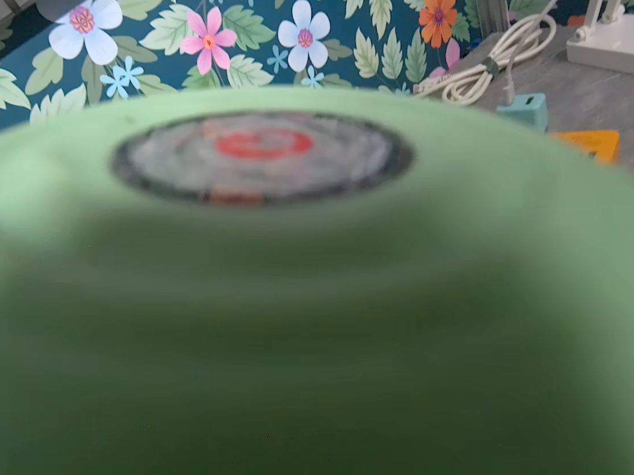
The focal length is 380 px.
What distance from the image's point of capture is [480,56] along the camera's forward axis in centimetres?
69.5

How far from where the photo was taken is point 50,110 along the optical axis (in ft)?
1.386

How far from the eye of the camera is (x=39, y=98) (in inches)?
16.35

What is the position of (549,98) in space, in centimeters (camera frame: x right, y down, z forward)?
(29.7, -16.8, 52.9)

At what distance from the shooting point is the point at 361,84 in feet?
2.128

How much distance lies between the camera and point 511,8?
723 millimetres

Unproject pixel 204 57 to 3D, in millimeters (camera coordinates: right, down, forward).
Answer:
(-152, -225, 503)

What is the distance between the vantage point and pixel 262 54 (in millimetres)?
546

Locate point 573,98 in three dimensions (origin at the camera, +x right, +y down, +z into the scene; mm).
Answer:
(313, -160, 508)

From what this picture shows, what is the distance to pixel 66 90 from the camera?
1.403 ft

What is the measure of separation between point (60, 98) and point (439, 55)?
2.016ft

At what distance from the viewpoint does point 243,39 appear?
52.5 cm

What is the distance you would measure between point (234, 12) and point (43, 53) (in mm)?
238

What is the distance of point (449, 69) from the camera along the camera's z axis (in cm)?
72.0

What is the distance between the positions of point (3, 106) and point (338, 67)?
45.4 centimetres
